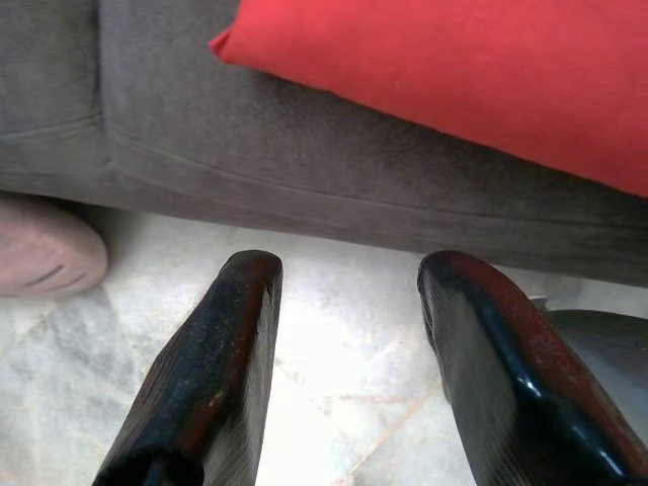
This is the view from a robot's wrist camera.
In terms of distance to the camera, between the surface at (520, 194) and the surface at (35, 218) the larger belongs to the surface at (35, 218).
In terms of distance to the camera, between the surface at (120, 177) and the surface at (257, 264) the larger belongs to the surface at (120, 177).
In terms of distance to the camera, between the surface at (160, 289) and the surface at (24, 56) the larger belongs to the surface at (160, 289).
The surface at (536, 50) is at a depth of 5.6 inches.
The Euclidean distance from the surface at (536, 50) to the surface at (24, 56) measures 13.2 inches.
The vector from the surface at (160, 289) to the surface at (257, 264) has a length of 27.6 inches.
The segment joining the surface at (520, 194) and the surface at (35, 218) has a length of 23.7 inches.
